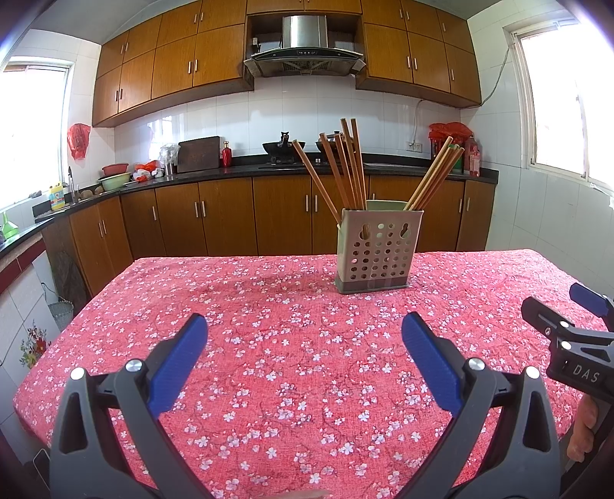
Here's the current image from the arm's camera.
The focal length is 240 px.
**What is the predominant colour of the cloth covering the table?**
The cloth is predominantly pinkish red.

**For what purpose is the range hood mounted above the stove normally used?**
Extracting cooking smoke and fumes.

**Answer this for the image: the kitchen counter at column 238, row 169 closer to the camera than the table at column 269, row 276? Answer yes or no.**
No.

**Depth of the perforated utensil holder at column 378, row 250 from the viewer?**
36.5cm.

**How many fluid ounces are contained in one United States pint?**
One United States pint contains 16 United States fluid ounces.

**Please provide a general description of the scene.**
The scene shows a kitchen with wooden cabinets, a dark counter along the walls, and bright windows on both sides. In the foreground, a table with a floral covering supports a perforated container holding chopsticks. Parts of black grippers with blue pads are visible at the edges of the view.

